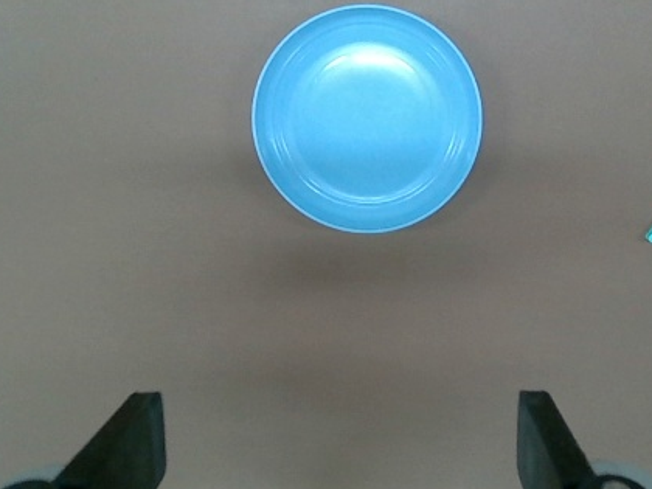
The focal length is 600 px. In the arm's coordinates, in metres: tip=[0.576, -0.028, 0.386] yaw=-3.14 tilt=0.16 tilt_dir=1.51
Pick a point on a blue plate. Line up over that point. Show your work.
Blue plate: at (365, 118)
Going straight down, the gripper lands at: (372, 142)
Offset right in the image ≈ -0.006 m
Offset up in the image ≈ 0.021 m
Image right, in the arm's axes = (cos(yaw), sin(yaw)) = (cos(-3.14), sin(-3.14)) = (-1.000, -0.002)
Image up, in the arm's axes = (-sin(yaw), cos(yaw)) = (0.002, -1.000)
Move = offset right * image right + offset up * image up = -0.006 * (-1.000, -0.002) + 0.021 * (0.002, -1.000) = (0.006, -0.021) m
New position = tip + move = (0.576, -0.028) + (0.006, -0.021) = (0.582, -0.049) m
Length of the move = sqrt(0.006^2 + (-0.021)^2) = 0.022 m
Lined up before moving (within 0.02 m)? 0.022 >= 0.02, so no
